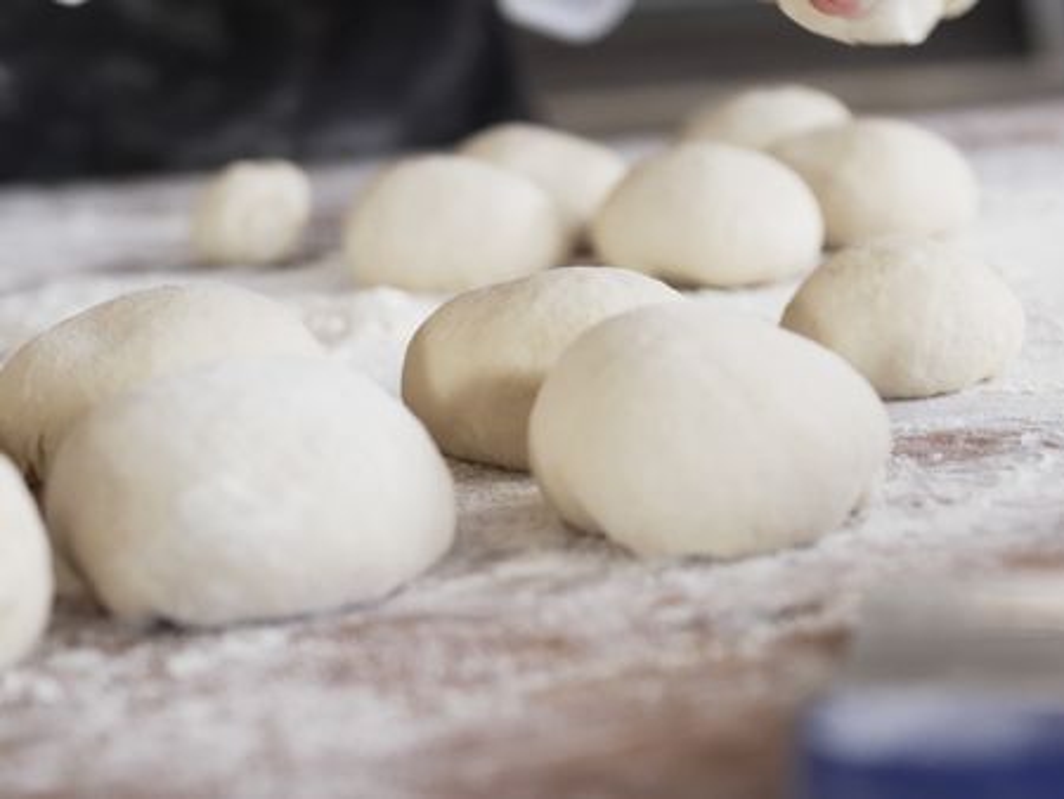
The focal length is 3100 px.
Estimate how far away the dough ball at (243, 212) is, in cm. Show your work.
Endpoints: (192, 212), (311, 212)
Physical size ≈ 5.0 cm
Size in the image = 311 - 192 = 119 px
Distance from the camera = focal length * physical size / size in the image = 3100 * 5.0 / 119 = 130.3 cm
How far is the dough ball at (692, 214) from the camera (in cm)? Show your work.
Endpoints: (596, 213), (823, 243)
Physical size ≈ 8.7 cm
Size in the image = sqrt((823 - 596)^2 + (243 - 213)^2) = 229 px
Distance from the camera = focal length * physical size / size in the image = 3100 * 8.7 / 229 = 117.8 cm
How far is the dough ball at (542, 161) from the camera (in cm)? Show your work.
Endpoints: (462, 143), (584, 231)
Physical size ≈ 6.4 cm
Size in the image = sqrt((584 - 462)^2 + (231 - 143)^2) = 150 px
Distance from the camera = focal length * physical size / size in the image = 3100 * 6.4 / 150 = 132.3 cm
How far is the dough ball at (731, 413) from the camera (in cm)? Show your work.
Endpoints: (527, 432), (890, 432)
Physical size ≈ 10.0 cm
Size in the image = 890 - 527 = 363 px
Distance from the camera = focal length * physical size / size in the image = 3100 * 10.0 / 363 = 85.4 cm
